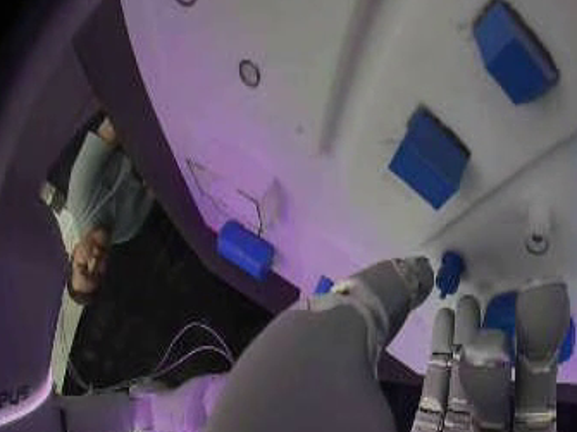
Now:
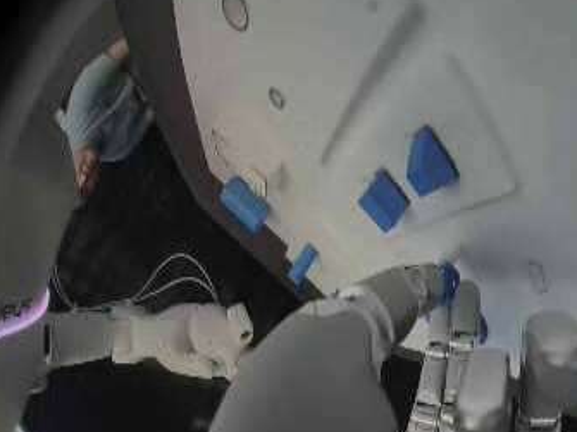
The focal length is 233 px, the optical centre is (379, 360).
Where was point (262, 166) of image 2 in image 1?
[250, 186]
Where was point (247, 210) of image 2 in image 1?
[247, 256]
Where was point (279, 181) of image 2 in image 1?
[277, 206]
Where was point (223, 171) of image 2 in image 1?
[214, 216]
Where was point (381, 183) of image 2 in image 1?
[423, 128]
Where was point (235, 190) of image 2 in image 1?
[231, 236]
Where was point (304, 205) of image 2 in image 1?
[310, 228]
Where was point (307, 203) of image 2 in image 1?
[314, 224]
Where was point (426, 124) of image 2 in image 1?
out of view
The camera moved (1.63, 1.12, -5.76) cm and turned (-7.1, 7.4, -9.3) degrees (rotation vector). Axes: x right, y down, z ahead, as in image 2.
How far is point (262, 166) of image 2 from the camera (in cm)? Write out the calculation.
Same point in image 1: (250, 186)
Lens distortion: too large to triangulate
Depth by eye ≈ 16.3 cm
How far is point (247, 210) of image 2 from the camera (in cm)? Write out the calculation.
Same point in image 1: (247, 256)
Lens distortion: too large to triangulate
Depth by eye ≈ 24.0 cm
